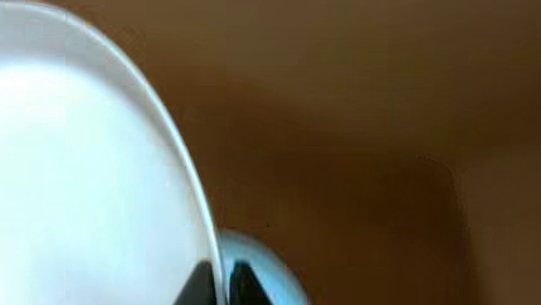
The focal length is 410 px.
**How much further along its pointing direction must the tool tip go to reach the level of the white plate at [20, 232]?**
Approximately 41 millimeters

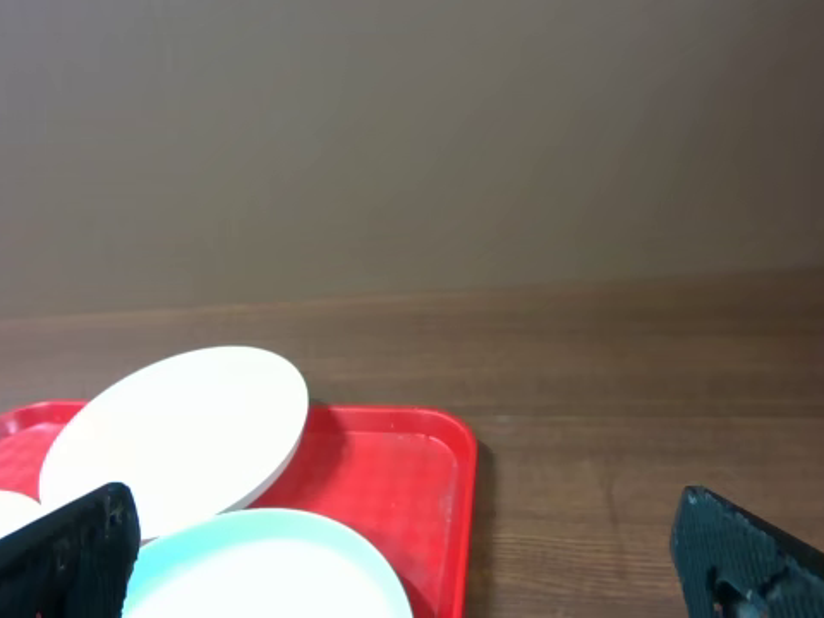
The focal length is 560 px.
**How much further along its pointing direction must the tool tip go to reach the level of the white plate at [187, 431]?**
Approximately 275 millimeters

